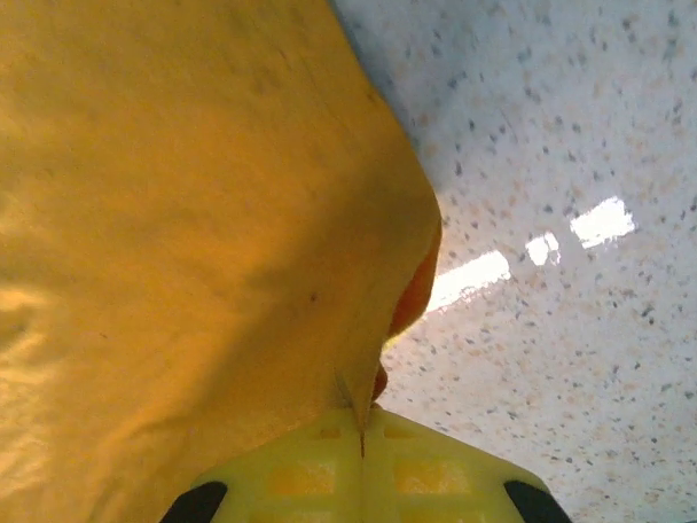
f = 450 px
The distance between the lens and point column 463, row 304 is 15.2 cm.
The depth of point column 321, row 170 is 13.6 cm.
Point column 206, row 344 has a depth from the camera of 17.6 cm.
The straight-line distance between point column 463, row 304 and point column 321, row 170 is 6.5 cm.
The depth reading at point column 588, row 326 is 14.8 cm.
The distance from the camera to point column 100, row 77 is 13.4 cm.
